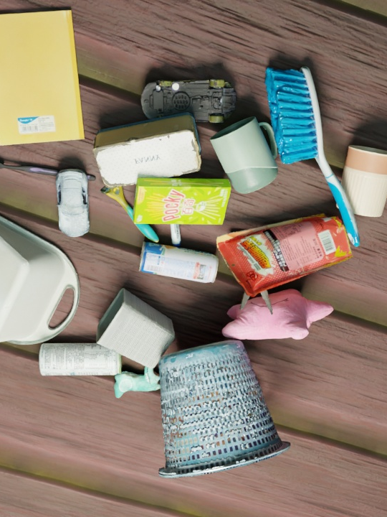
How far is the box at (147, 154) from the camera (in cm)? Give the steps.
Edge pixels: (95, 161), (199, 140)
Actual span: about 17.3 cm
Apparent span = sqrt((199 - 95)^2 + (161 - 140)^2) = 106 px
Focal length: about 660 px
Depth = focal length * actual span / apparent span = 660 * 17.3 / 106 = 107.7 cm
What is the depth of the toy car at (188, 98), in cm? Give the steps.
Edge pixels: (140, 101), (235, 101)
Actual span: about 15.6 cm
Apparent span = 235 - 140 = 95 px
Depth = focal length * actual span / apparent span = 660 * 15.6 / 95 = 108.4 cm
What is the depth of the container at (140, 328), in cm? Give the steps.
Edge pixels: (105, 311), (166, 351)
Actual span: about 12.8 cm
Apparent span = sqrt((166 - 105)^2 + (351 - 311)^2) = 73 px
Depth = focal length * actual span / apparent span = 660 * 12.8 / 73 = 115.7 cm
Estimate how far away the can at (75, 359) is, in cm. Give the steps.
Edge pixels: (38, 359), (121, 359)
Actual span: about 15.0 cm
Apparent span = 121 - 38 = 83 px
Depth = focal length * actual span / apparent span = 660 * 15.0 / 83 = 119.3 cm
